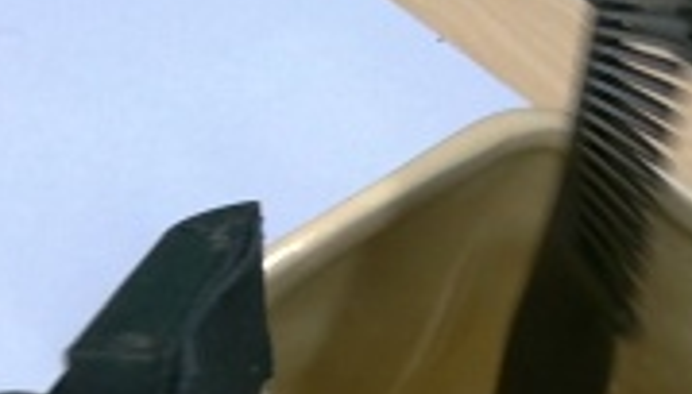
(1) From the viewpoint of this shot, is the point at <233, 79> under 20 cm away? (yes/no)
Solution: No.
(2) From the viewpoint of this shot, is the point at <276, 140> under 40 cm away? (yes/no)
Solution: Yes.
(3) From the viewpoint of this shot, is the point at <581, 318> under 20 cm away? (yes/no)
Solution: Yes.
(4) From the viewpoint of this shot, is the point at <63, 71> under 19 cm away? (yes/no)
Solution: No.
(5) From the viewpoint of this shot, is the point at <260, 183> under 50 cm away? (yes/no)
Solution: Yes.
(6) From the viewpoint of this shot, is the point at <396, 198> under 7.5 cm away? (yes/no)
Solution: No.
